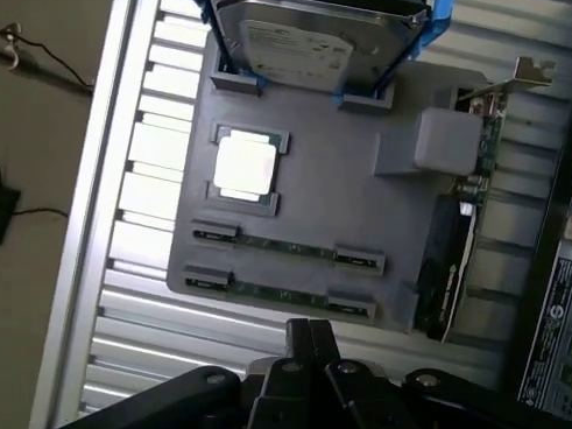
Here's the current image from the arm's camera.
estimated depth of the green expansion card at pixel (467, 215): 281 millimeters
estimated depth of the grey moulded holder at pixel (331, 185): 351 millimeters
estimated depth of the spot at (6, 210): 1169 millimeters
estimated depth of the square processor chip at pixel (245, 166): 336 millimeters
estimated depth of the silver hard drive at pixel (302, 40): 239 millimeters
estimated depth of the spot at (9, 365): 1217 millimeters
